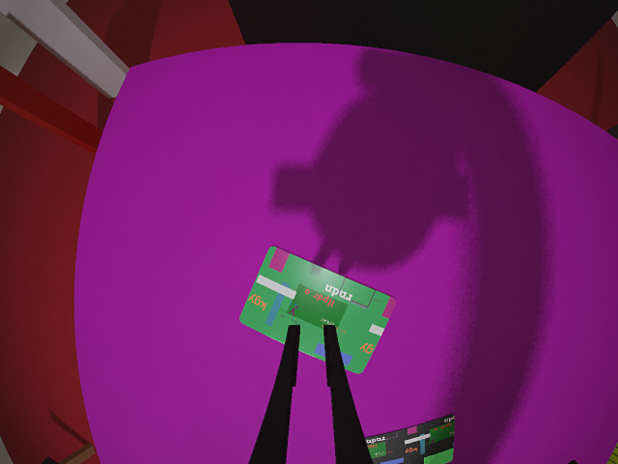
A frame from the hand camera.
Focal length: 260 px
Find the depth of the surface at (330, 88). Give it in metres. 0.173
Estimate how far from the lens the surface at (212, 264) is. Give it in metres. 0.164
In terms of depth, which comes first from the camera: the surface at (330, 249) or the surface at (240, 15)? surface at (330, 249)
